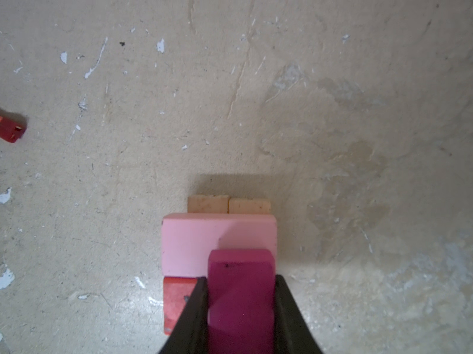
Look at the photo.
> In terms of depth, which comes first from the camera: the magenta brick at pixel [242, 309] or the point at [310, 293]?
The magenta brick at pixel [242, 309]
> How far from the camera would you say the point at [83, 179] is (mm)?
141 millimeters
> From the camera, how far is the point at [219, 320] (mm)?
83 millimeters
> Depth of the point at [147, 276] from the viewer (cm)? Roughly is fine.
14 centimeters
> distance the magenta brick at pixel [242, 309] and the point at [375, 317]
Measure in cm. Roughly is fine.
10 centimeters
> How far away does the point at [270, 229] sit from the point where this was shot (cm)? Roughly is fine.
10 centimeters
